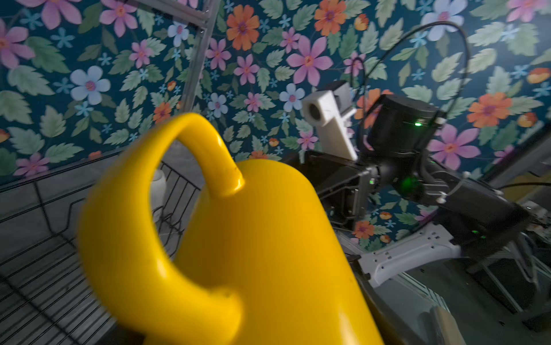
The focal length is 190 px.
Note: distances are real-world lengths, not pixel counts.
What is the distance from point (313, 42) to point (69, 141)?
0.720 metres

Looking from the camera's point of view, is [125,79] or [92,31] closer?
[92,31]

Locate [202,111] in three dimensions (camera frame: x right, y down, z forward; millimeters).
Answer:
(-261, -246, 807)

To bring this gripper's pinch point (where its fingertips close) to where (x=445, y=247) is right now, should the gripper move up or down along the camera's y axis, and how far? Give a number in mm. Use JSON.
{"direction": "down", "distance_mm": 87}

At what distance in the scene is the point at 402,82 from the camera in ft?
1.852

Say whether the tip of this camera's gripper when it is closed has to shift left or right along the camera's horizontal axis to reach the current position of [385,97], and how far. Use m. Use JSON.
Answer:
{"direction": "right", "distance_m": 0.156}

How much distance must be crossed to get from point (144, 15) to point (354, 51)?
0.577m

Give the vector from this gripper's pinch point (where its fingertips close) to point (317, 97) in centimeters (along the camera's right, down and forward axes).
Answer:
(5.8, -12.9, 11.4)

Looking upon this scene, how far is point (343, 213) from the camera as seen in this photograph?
0.688ft

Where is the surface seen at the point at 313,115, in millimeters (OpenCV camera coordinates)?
(58, -65, 226)

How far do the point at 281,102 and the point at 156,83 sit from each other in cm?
41.9

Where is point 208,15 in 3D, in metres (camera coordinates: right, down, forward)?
(-0.182, -0.486, 0.629)

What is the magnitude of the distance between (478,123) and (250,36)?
2.380 feet

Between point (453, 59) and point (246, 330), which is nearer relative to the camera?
point (246, 330)

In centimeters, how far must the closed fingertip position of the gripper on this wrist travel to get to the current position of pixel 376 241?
85.9

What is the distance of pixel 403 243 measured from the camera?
43.5 centimetres

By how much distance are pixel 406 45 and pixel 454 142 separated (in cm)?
30.9

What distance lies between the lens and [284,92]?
0.679m

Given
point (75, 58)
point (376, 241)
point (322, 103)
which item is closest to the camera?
point (322, 103)

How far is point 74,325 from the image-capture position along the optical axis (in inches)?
11.75

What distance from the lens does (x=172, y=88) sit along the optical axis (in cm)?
70.2

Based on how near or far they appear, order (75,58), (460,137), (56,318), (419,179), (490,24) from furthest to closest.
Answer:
1. (460,137)
2. (490,24)
3. (75,58)
4. (56,318)
5. (419,179)

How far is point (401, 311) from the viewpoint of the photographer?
645 mm

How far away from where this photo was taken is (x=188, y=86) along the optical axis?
2.472ft

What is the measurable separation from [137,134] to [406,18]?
2.857 ft

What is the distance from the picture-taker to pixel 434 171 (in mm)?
272

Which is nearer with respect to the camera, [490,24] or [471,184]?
[471,184]
